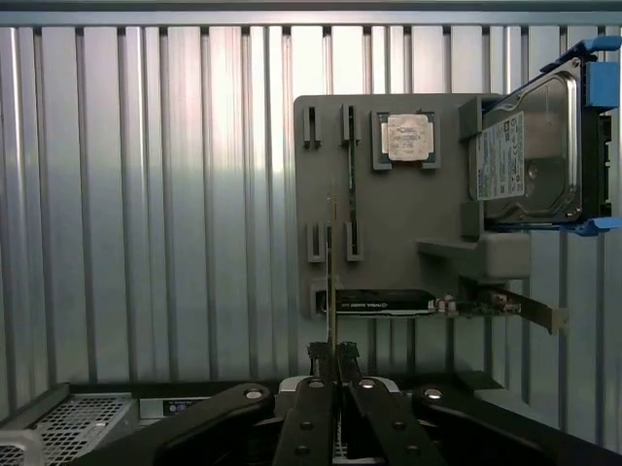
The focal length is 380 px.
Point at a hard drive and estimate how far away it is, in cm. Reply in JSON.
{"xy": [538, 157], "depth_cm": 26.1}
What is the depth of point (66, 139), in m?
0.369
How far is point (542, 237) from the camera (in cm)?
39.0
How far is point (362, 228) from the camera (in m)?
0.368
